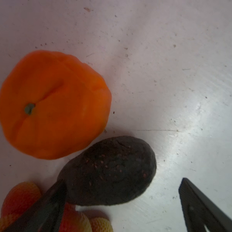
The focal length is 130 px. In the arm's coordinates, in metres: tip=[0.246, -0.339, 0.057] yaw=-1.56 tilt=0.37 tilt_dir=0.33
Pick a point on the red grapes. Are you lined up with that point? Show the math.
Red grapes: pixel (20, 199)
Where the gripper would land: (120, 187)
Error right in the image ≈ -0.104 m
Error up in the image ≈ -0.035 m
Image right, in the arm's axes = (cos(yaw), sin(yaw)) = (cos(-1.56), sin(-1.56)) = (0.011, -1.000)
Image up, in the arm's axes = (-sin(yaw), cos(yaw)) = (1.000, 0.011)
Move = error right · image right + error up · image up = -0.104 · (0.011, -1.000) + (-0.035) · (1.000, 0.011) = (-0.036, 0.104) m
New position = tip + move = (0.246, -0.339) + (-0.036, 0.104) = (0.210, -0.235) m
Length of the move = √((-0.036)² + 0.104²) = 0.110 m
Lined up (within 0.02 m)? 0.110 ≥ 0.02, so no
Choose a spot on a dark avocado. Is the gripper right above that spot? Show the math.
Dark avocado: pixel (109, 170)
Where the gripper would land: (120, 187)
Error right in the image ≈ -0.008 m
Error up in the image ≈ 0.011 m
Image right, in the arm's axes = (cos(yaw), sin(yaw)) = (cos(-1.56), sin(-1.56)) = (0.011, -1.000)
Image up, in the arm's axes = (-sin(yaw), cos(yaw)) = (1.000, 0.011)
Move = error right · image right + error up · image up = -0.008 · (0.011, -1.000) + 0.011 · (1.000, 0.011) = (0.011, 0.008) m
New position = tip + move = (0.246, -0.339) + (0.011, 0.008) = (0.257, -0.331) m
Length of the move = √(0.011² + 0.008²) = 0.014 m
Lined up (within 0.02 m)? 0.014 < 0.02, so yes
